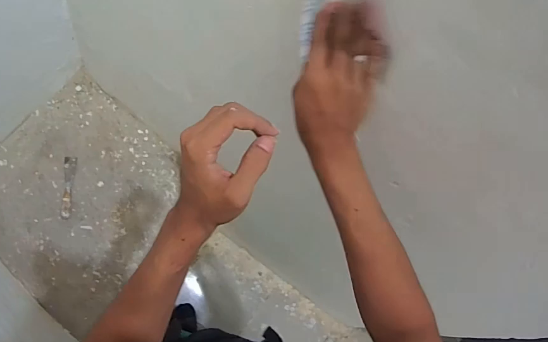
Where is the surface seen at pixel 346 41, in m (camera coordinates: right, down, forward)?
(0.071, -0.122, 0.354)

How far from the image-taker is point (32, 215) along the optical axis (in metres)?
0.905

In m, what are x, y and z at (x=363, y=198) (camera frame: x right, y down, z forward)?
(0.097, 0.032, 0.420)

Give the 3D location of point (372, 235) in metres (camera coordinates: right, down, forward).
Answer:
(0.105, 0.071, 0.408)

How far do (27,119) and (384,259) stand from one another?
1.025 m

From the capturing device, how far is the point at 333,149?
0.412 m

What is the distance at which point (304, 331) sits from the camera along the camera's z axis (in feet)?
4.866

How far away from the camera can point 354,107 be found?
395 millimetres

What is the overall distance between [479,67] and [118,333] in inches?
17.44

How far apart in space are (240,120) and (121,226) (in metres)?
0.763

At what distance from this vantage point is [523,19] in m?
0.235

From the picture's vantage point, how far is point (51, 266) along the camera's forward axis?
0.888 m

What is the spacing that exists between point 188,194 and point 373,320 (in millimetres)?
255

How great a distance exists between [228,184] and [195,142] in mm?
44

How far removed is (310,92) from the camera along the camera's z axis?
1.288 ft

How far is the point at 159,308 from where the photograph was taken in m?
0.383

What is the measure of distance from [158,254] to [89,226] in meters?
0.683

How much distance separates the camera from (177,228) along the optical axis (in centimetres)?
36.2
